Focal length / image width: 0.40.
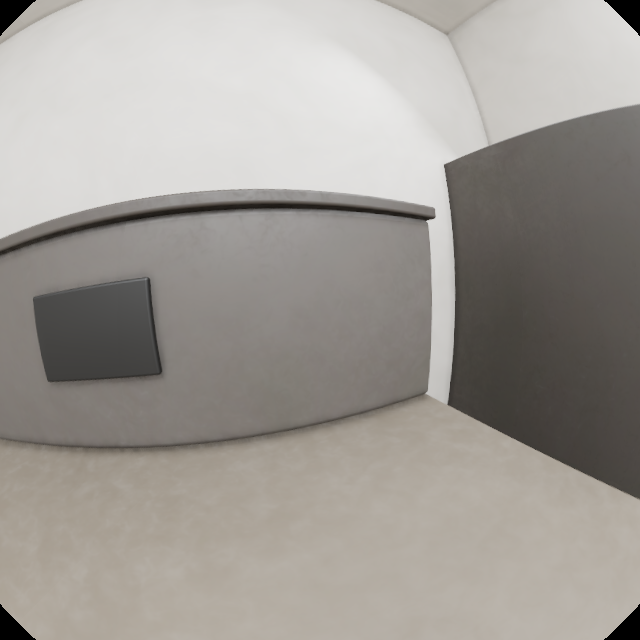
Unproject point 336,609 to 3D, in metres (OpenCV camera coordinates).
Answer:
(0.021, 0.367, 0.176)

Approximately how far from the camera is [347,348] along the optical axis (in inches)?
25.97

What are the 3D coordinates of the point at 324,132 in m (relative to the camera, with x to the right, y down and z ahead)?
(0.015, -0.644, 0.724)

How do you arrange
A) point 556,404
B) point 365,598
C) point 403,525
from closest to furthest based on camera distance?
1. point 365,598
2. point 403,525
3. point 556,404

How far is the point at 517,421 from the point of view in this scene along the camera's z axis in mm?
711

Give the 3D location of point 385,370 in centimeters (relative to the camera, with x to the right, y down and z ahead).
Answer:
(18.7, 14.4, 71.2)

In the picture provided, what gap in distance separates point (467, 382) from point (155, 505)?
1.146 metres

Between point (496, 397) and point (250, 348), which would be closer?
point (250, 348)

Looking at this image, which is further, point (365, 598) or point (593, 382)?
point (593, 382)

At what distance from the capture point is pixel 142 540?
245 millimetres

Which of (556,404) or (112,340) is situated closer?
(112,340)

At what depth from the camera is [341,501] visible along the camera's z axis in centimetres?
39.0

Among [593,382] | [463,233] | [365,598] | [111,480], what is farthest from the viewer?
[463,233]

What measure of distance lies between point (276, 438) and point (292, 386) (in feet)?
0.487

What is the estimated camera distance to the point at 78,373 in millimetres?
412

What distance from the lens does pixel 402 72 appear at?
78.9 cm

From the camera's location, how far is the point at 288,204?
1.798 feet

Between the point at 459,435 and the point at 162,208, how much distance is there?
0.878m

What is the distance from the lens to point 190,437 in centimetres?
54.5

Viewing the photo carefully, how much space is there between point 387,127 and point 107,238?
1.018 m

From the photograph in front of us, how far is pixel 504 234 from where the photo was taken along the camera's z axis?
28.41 inches

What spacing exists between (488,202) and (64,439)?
5.227ft

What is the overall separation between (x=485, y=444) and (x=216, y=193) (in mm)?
847
